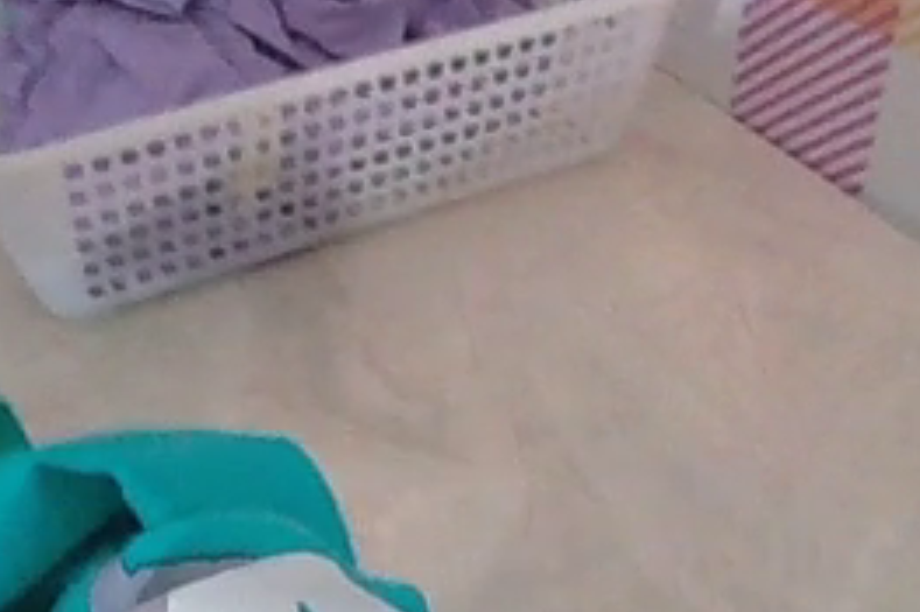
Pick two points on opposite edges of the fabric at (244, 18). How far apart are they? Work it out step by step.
Actual size ~ 26.4 cm
Endpoints: (0, 30), (531, 4)
Size in pixels = sqrt((531 - 0)**2 + (30 - 4)**2) = 532 px
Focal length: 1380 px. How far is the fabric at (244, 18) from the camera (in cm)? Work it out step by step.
Depth = focal length * actual size / size in pixels = 1380 * 26.4 / 532 = 68.5 cm
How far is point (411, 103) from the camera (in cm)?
54.7
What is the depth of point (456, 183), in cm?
60.9
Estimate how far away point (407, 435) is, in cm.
50.9
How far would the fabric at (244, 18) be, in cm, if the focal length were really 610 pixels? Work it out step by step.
Depth = focal length * actual size / size in pixels = 610 * 26.4 / 532 = 30.3 cm
